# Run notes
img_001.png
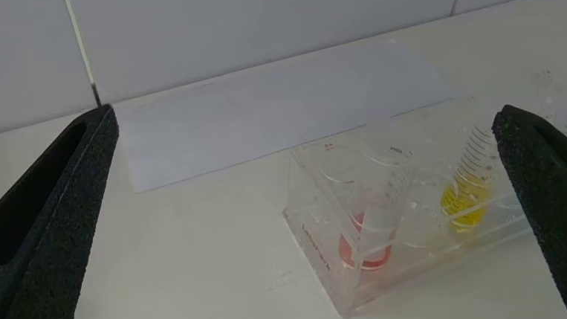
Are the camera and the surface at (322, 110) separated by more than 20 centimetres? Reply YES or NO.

YES.

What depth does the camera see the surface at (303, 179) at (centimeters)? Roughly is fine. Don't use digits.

Thirty-five centimetres.

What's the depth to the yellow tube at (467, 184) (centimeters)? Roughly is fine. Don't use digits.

Twenty-nine centimetres.

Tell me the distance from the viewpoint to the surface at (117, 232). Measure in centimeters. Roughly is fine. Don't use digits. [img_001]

Thirty-four centimetres.

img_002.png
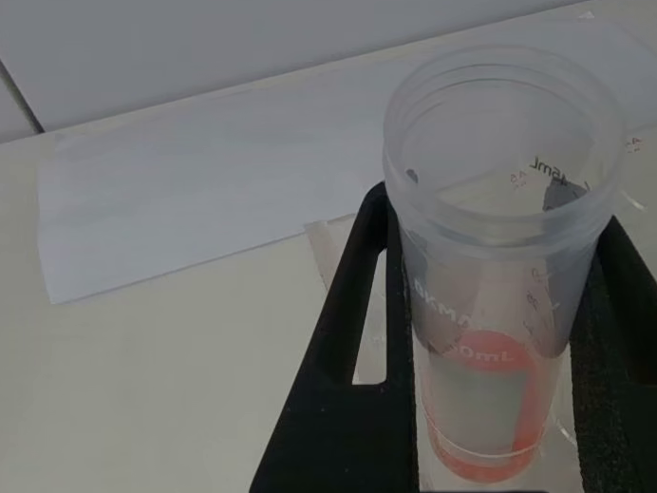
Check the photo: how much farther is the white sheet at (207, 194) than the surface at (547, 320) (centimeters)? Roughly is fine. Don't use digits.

Eighteen centimetres.

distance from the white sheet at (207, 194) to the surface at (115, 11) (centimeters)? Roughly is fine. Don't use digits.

Ten centimetres.

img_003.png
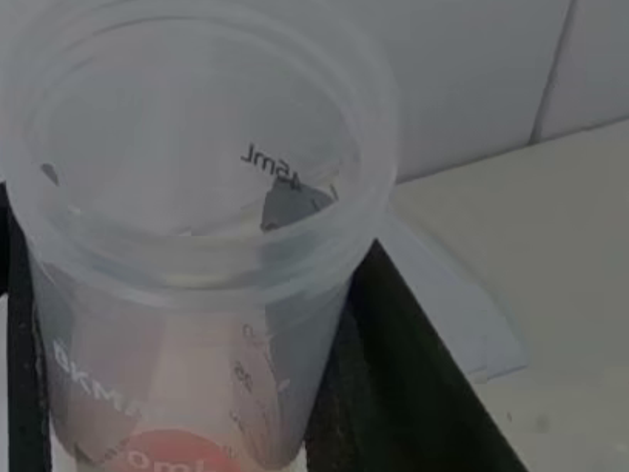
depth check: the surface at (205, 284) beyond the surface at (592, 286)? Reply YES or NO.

NO.

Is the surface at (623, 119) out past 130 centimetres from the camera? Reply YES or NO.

NO.

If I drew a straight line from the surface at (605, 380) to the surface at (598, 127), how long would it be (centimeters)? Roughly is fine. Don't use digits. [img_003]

Eighteen centimetres.

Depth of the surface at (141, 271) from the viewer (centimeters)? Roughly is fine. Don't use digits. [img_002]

Twenty-six centimetres.

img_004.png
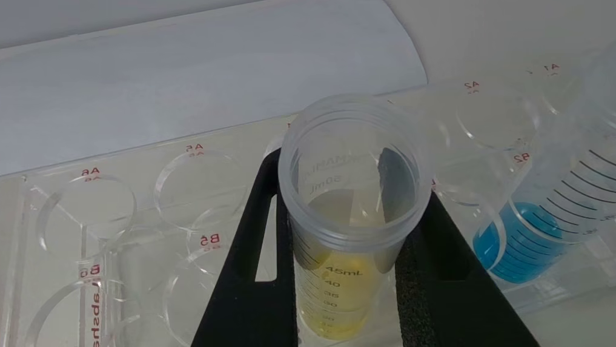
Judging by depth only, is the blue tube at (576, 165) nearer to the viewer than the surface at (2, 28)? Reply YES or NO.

YES.

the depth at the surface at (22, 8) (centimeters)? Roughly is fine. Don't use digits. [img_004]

Twenty-six centimetres.

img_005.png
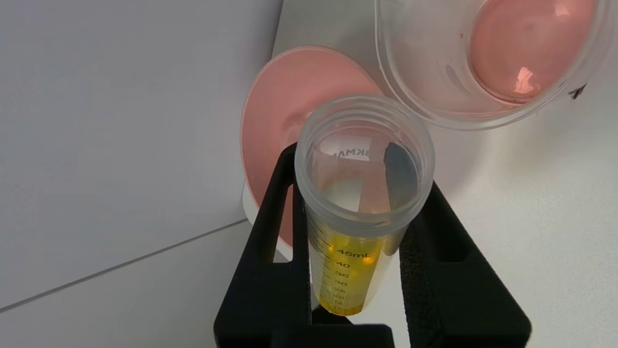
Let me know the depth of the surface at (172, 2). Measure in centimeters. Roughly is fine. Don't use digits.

Twenty-six centimetres.

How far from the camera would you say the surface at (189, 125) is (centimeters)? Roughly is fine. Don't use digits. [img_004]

Twenty-three centimetres.

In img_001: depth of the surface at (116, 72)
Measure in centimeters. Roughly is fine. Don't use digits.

Forty-one centimetres.

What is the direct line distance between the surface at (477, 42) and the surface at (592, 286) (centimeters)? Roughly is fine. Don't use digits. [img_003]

Twelve centimetres.

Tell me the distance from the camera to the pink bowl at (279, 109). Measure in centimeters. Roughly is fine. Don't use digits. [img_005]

Twenty-nine centimetres.

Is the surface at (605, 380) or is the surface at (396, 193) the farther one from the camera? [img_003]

The surface at (396, 193).

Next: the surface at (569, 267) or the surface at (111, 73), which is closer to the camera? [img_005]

The surface at (569, 267).

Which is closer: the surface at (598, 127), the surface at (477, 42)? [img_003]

The surface at (477, 42).

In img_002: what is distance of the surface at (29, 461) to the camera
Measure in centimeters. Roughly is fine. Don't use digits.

Twenty-two centimetres.

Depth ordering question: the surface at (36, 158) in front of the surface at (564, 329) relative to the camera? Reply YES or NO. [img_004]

NO.

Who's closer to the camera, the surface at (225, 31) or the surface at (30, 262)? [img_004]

The surface at (30, 262).

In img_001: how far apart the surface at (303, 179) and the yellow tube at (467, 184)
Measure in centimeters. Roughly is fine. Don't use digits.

Eleven centimetres.

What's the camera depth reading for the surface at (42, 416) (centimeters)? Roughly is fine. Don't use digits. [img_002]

Twenty-three centimetres.

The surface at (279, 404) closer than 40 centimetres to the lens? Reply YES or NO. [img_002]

YES.

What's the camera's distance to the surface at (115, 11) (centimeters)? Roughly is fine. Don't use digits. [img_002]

Twenty-nine centimetres.

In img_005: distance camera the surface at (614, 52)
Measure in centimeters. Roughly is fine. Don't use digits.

Eighteen centimetres.

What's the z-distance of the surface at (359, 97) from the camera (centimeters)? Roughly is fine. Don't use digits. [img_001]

Forty-four centimetres.

